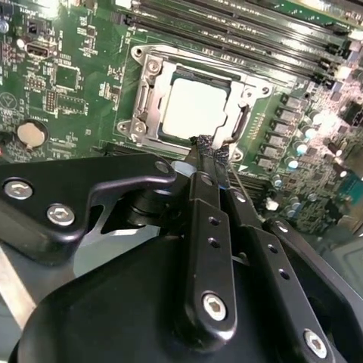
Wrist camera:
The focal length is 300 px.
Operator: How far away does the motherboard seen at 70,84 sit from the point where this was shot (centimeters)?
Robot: Approximately 21.2 centimeters.
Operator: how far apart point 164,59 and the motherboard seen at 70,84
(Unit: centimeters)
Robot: Approximately 7.0 centimeters.
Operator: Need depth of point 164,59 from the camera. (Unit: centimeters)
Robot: Approximately 20.0 centimeters.
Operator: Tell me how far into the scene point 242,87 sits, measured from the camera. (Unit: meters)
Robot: Approximately 0.209 meters.
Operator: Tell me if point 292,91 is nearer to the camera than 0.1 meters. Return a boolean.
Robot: False
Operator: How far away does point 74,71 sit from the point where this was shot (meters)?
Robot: Approximately 0.207 meters.
